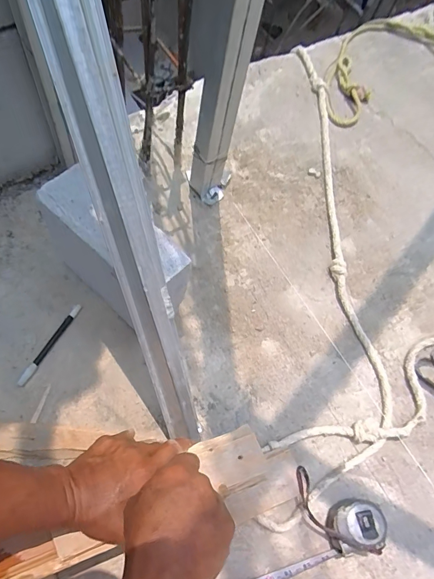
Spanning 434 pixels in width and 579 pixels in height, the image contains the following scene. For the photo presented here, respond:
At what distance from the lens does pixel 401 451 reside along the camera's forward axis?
0.539 m

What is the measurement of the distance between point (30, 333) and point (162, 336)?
27.1 centimetres

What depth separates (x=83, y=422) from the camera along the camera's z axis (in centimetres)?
48.7

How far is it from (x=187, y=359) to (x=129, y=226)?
28.2cm

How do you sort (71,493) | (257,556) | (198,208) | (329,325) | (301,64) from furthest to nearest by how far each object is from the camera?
1. (301,64)
2. (198,208)
3. (329,325)
4. (257,556)
5. (71,493)

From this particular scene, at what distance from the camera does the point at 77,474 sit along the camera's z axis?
316 mm

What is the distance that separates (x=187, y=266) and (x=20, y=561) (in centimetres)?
35.4

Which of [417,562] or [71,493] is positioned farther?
[417,562]

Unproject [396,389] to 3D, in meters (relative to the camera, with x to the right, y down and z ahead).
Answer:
(0.257, 0.152, 0.578)

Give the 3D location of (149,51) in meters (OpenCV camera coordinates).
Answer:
(-0.090, -0.288, 0.522)

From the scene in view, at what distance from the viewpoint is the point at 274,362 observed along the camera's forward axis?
1.870 ft

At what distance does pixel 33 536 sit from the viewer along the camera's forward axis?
1.047 feet

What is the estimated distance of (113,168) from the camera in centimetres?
29.4

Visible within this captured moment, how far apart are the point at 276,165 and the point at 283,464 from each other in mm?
518

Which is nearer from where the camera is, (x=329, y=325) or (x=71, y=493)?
(x=71, y=493)

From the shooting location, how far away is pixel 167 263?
1.435ft

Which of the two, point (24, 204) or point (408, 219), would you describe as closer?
point (24, 204)

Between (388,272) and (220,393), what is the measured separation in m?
0.346

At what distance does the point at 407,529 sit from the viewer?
49.1 centimetres

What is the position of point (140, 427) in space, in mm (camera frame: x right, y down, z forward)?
(-108, 194, 495)

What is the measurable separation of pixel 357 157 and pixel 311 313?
13.31 inches

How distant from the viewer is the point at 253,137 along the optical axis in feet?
2.528

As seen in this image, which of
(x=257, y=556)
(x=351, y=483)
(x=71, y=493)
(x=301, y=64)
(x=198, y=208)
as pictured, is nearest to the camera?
(x=71, y=493)
